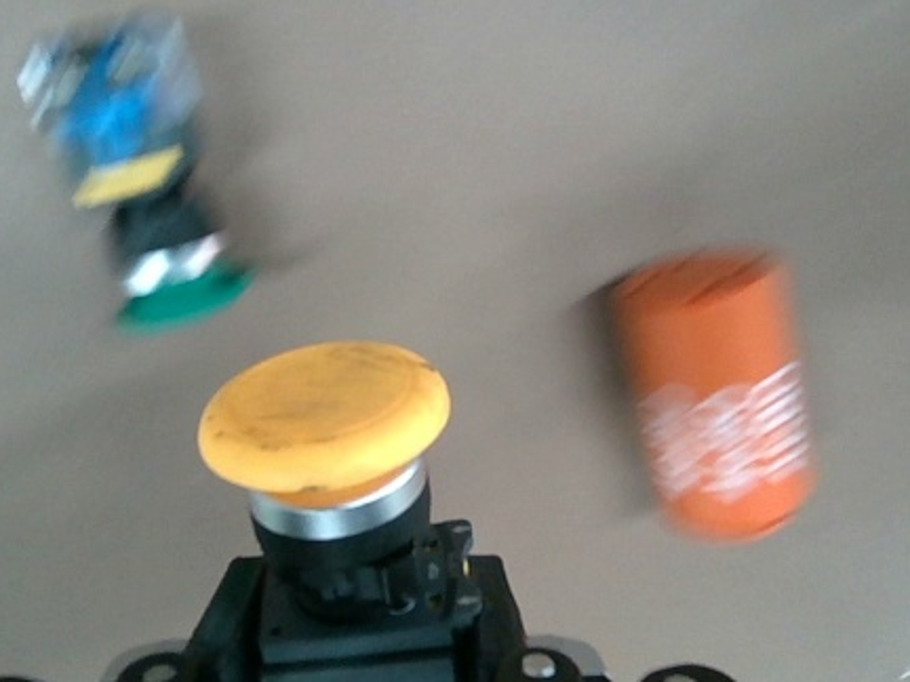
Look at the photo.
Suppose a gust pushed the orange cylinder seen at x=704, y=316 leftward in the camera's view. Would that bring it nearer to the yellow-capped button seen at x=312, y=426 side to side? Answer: yes
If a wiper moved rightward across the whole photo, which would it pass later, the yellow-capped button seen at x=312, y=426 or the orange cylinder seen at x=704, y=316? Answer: the orange cylinder
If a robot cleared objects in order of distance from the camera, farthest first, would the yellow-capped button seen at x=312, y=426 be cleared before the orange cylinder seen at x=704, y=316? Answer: no
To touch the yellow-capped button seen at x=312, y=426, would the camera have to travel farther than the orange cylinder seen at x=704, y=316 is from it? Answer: no
